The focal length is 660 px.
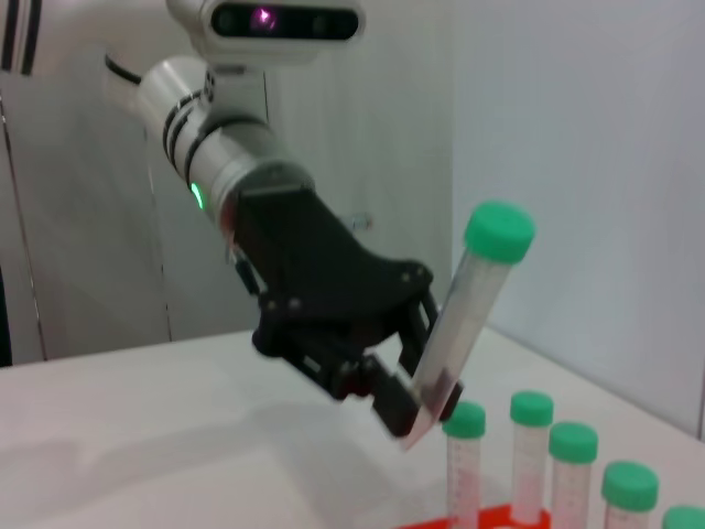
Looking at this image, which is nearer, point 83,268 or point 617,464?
point 617,464

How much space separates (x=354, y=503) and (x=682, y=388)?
0.918 ft

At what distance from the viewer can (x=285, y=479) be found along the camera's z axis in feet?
1.65

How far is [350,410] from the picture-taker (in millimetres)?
610

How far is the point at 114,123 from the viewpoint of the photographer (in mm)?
1501

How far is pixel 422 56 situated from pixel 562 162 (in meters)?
0.36

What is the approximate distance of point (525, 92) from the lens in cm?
68.2

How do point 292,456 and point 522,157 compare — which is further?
point 522,157

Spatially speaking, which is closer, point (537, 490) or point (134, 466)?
point (537, 490)

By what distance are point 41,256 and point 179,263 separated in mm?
306

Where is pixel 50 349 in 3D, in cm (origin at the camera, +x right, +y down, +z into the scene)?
(-72.6, 19.6, 157.8)

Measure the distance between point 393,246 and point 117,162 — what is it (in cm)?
76.6

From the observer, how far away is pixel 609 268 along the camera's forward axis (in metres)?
0.60

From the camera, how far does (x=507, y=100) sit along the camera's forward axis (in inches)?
28.21

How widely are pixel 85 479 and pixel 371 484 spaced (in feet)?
0.72

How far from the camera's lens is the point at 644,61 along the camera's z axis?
52.7cm

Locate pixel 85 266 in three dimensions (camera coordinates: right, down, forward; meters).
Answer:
(-0.638, -0.001, 1.562)

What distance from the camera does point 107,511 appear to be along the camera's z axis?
47.2 centimetres

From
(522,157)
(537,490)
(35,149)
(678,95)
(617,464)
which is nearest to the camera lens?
(617,464)

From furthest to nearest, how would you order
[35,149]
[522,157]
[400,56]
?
[35,149] > [400,56] > [522,157]

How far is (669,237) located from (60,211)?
4.397 ft

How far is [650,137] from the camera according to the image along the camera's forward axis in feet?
1.76

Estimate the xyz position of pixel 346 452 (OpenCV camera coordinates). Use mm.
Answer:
(-11, 149, 537)
